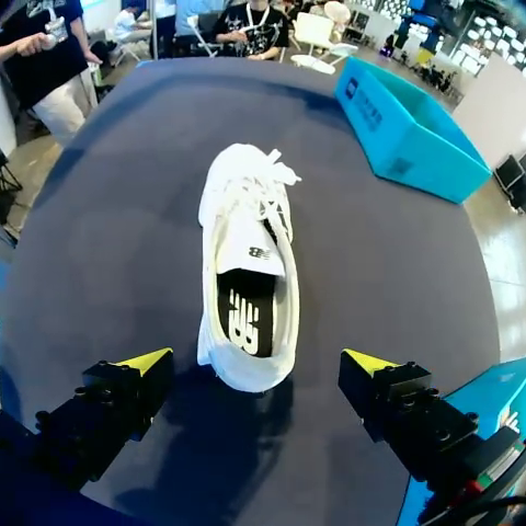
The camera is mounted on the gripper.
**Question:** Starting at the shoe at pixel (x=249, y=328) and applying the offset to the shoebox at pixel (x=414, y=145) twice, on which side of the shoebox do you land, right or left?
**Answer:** Right.

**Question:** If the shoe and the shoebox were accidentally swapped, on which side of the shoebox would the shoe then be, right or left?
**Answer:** Right.

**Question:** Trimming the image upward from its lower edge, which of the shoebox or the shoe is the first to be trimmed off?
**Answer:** The shoe.

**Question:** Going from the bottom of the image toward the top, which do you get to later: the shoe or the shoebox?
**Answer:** The shoebox.

